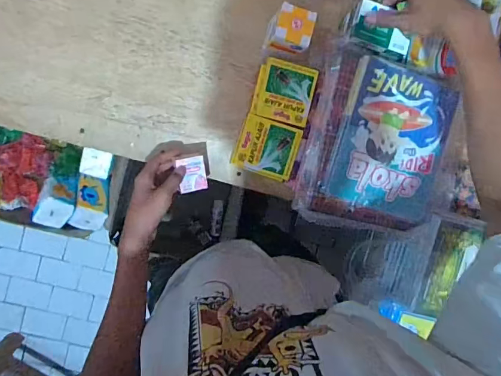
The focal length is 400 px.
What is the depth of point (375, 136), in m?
0.595
